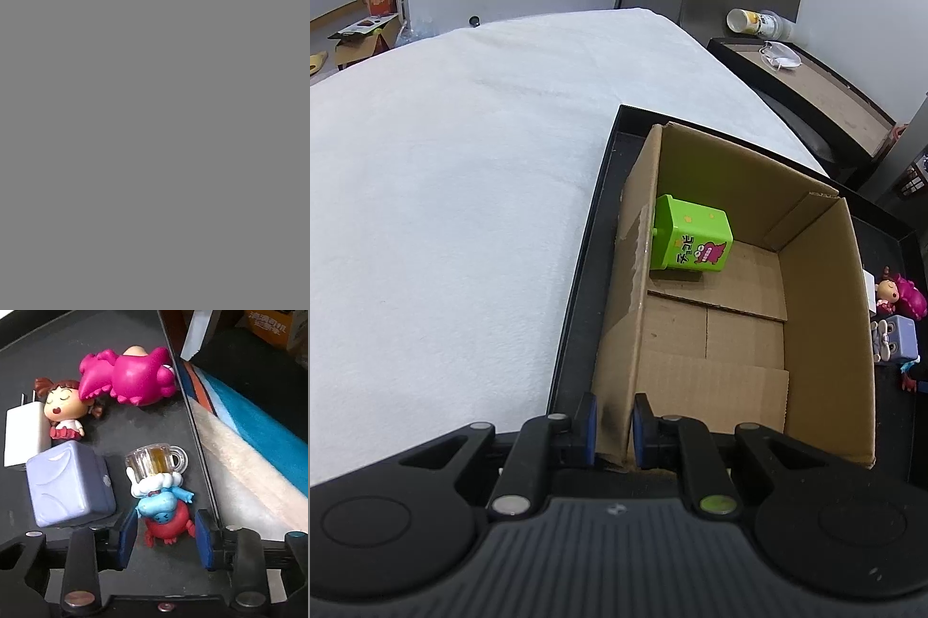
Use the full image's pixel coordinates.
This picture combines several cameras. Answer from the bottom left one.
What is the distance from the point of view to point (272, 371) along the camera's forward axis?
43.6 centimetres

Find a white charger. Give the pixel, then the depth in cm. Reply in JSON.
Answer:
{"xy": [23, 435], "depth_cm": 20.2}

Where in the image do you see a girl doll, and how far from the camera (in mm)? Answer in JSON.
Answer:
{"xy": [61, 414], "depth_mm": 187}

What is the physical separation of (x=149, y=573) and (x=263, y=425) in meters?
0.123

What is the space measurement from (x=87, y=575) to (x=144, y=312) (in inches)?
8.19

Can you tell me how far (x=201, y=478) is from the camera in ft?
0.584

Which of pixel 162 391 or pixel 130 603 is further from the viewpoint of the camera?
pixel 162 391

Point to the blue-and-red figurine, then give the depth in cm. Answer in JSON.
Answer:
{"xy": [163, 503], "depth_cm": 16.3}

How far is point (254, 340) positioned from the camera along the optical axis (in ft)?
1.490

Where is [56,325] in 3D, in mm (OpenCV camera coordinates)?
(-93, -127, 239)

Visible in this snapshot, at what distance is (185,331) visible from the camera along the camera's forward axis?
0.595 metres

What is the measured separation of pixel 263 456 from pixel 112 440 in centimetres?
10.1

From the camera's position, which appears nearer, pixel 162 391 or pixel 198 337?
pixel 162 391

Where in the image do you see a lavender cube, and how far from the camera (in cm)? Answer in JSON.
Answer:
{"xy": [69, 486], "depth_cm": 15.7}

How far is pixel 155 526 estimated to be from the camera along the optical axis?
169 mm

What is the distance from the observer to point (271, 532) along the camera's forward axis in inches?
6.13

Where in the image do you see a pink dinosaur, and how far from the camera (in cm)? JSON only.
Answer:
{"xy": [130, 376], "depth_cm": 16.9}

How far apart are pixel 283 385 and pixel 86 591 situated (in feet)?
1.503

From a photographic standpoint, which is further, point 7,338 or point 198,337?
point 198,337

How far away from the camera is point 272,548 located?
0.089 m

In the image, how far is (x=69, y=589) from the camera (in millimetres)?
62

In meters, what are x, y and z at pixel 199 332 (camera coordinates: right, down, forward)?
(0.085, -0.247, 0.505)
